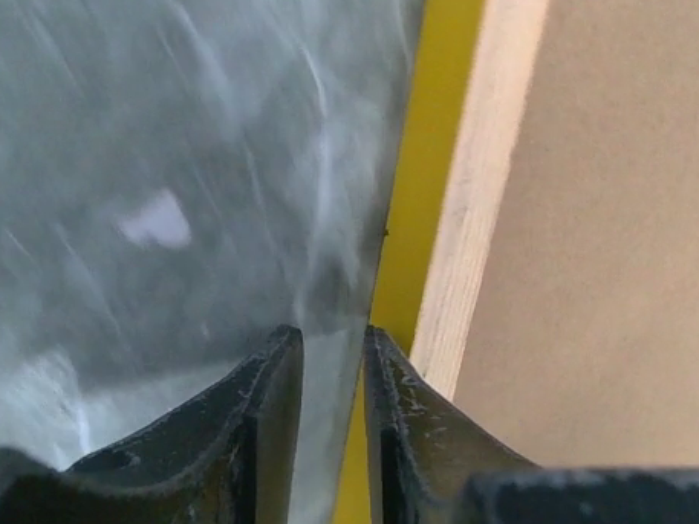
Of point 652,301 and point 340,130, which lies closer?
point 340,130

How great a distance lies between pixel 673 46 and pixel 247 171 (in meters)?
0.110

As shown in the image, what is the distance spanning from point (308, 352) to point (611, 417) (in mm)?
114

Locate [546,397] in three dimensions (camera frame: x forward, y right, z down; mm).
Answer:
(195, 59, 40)

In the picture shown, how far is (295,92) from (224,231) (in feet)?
0.103

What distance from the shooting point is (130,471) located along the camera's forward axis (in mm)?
70

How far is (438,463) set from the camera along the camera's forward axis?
74 millimetres

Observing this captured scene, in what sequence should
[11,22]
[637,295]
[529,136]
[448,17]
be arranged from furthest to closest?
[637,295] > [529,136] > [448,17] > [11,22]

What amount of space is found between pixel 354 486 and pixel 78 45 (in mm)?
124

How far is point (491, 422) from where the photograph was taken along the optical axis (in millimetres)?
189

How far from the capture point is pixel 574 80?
0.151m

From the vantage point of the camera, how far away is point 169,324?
0.138m

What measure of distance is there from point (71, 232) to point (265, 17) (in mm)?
53

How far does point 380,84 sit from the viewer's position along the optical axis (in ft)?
0.441

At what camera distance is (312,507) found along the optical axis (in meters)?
0.179

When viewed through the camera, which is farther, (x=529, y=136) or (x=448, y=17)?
(x=529, y=136)

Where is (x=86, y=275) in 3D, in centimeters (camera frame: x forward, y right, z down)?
(12.6, -5.0, 0.3)

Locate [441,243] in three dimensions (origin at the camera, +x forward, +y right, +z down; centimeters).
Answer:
(14.2, 2.0, -0.4)

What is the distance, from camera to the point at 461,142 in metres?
0.134

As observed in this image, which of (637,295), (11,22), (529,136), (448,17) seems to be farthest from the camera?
(637,295)

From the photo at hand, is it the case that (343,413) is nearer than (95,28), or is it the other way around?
(95,28)

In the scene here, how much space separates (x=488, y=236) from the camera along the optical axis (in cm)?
15.2
